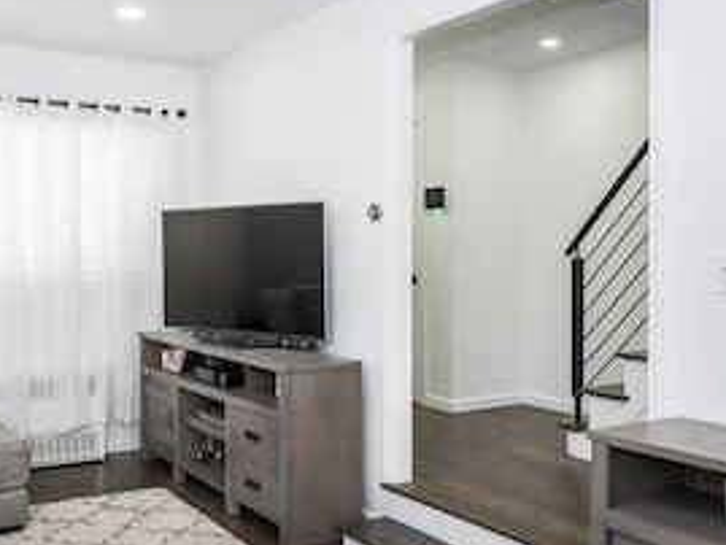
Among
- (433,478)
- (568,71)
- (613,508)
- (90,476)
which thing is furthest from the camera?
(568,71)

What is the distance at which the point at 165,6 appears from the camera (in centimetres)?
399

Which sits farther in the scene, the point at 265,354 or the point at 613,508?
the point at 265,354

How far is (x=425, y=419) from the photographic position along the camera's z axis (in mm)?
5434

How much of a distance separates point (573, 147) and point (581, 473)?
105 inches

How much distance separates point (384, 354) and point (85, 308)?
2163 mm

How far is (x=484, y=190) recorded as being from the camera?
240 inches

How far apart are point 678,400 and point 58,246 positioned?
11.9ft

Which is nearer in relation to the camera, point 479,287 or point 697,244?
point 697,244

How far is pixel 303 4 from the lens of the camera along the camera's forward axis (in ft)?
13.2

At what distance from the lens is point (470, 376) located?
19.6 feet

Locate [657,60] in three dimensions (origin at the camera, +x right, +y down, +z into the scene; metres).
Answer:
(0.89, -0.64, 2.55)

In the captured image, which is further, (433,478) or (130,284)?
(130,284)

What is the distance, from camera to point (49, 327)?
15.6 ft

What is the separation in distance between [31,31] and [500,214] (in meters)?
3.46

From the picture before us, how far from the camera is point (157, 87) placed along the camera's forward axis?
520 centimetres

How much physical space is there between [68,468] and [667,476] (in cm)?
360

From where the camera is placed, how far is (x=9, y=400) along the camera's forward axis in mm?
4631

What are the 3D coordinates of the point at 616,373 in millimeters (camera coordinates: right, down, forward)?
(1634, 662, 5403)

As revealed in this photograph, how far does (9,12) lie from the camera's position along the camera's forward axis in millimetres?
4034

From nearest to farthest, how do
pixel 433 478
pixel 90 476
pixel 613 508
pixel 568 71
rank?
pixel 613 508 → pixel 433 478 → pixel 90 476 → pixel 568 71

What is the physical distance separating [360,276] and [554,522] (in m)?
1.38

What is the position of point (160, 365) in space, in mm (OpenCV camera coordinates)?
(-1219, 559, 4811)
